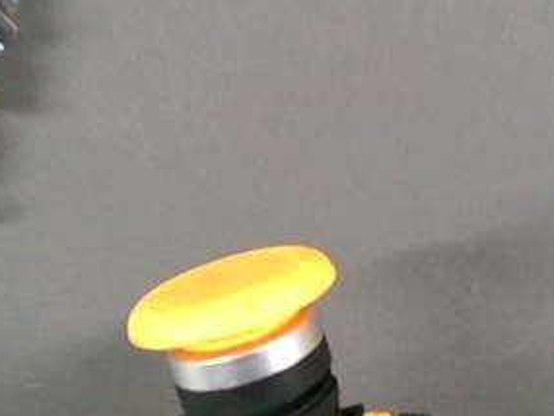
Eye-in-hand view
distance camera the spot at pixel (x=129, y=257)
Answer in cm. 23.1 cm
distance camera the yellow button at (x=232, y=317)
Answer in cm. 13.3 cm
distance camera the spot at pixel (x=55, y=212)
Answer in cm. 23.0 cm
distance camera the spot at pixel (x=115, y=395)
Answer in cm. 23.9 cm
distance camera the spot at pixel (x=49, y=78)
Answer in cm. 22.3 cm
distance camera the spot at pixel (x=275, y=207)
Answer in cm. 22.5 cm
